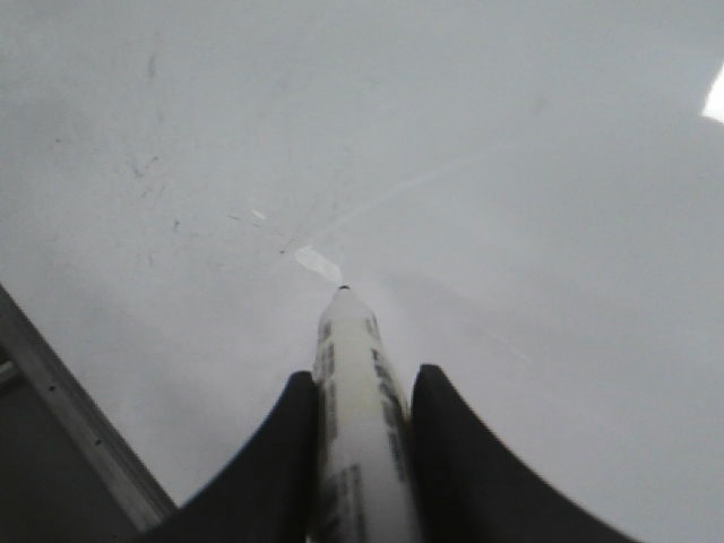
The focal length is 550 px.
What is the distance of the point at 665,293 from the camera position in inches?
6.15

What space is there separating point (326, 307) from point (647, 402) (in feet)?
0.351

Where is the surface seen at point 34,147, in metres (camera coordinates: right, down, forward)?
(-0.178, -0.060, 0.300)

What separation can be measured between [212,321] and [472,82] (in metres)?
0.137

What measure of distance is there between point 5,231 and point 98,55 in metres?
0.106

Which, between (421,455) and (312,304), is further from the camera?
(312,304)

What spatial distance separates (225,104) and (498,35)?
119mm

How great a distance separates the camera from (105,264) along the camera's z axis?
0.855 ft

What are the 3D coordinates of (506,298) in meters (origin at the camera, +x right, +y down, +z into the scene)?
(0.044, 0.012, 0.175)

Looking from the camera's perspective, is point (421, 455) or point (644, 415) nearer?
point (421, 455)

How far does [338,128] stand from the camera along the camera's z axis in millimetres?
214

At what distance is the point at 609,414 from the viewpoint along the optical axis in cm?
15.7

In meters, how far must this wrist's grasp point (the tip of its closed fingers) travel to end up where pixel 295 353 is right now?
0.093

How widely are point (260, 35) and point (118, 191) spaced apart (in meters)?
0.100

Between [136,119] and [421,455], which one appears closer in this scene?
[421,455]

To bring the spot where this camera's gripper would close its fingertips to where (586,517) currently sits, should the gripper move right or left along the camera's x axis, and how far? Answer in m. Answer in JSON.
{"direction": "right", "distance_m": 0.025}

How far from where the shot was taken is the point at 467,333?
0.178 metres

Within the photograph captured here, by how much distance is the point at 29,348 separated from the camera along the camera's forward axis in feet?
0.890

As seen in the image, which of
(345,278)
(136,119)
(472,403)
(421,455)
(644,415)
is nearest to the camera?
(421,455)

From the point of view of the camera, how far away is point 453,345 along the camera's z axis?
180 mm

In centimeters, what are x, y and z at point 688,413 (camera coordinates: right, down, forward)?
(8.6, 4.1, 14.9)

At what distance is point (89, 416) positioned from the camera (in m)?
0.246

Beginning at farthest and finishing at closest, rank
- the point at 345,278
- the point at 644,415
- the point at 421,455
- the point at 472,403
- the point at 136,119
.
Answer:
the point at 136,119 → the point at 345,278 → the point at 472,403 → the point at 644,415 → the point at 421,455

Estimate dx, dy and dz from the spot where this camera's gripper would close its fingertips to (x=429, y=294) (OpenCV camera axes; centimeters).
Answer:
(2.0, -2.0, 6.9)

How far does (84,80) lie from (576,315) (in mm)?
267

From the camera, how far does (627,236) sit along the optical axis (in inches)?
6.41

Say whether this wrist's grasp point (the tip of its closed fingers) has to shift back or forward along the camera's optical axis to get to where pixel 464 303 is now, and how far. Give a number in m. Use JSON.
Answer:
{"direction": "forward", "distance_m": 0.063}
